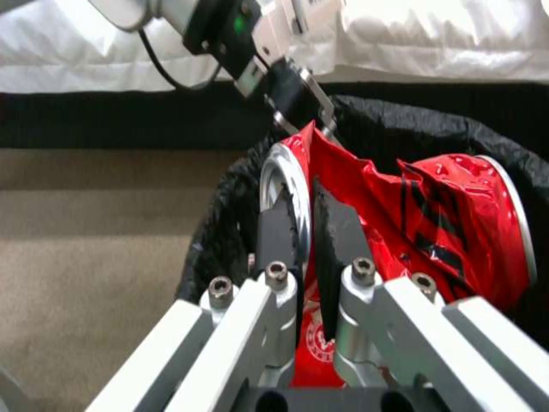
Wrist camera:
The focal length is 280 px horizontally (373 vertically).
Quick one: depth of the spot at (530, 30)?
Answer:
about 465 millimetres
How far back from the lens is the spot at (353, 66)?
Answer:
about 518 millimetres
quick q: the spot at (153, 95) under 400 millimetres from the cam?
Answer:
nope
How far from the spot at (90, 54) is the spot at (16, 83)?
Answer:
about 170 millimetres
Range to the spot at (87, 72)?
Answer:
about 528 millimetres
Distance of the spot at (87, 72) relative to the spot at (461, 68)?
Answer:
about 702 millimetres
